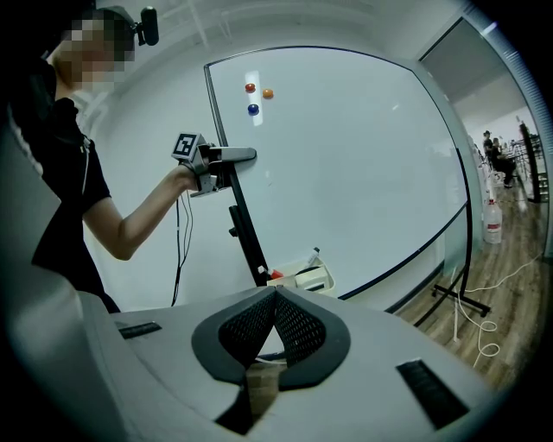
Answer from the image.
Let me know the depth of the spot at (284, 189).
About 297 mm.

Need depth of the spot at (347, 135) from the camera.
Roughly 299 mm from the viewpoint.

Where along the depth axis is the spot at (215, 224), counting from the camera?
About 685 mm.

